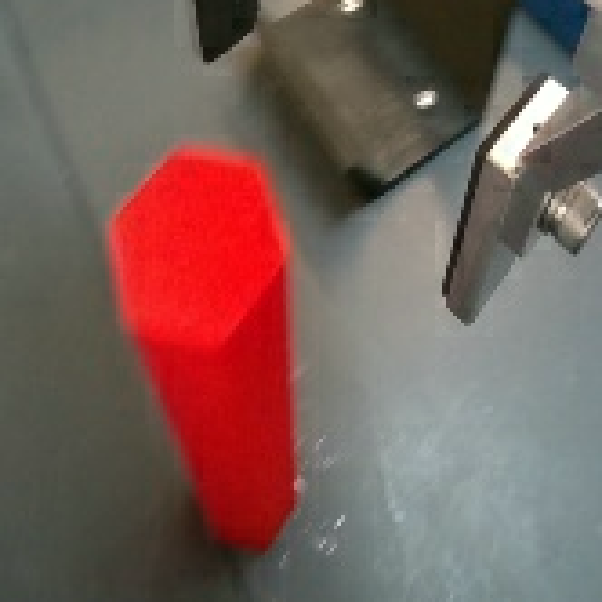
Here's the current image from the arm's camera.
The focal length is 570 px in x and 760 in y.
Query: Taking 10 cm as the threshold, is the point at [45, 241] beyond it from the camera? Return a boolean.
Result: True
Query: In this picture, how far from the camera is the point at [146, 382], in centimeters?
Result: 26.0 cm.
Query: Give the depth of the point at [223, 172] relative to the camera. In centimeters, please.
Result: 13.2 cm.
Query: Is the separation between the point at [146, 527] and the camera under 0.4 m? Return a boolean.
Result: True
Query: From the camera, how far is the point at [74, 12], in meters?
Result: 0.373 m.
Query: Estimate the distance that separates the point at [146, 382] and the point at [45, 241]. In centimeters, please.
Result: 7.1 cm.
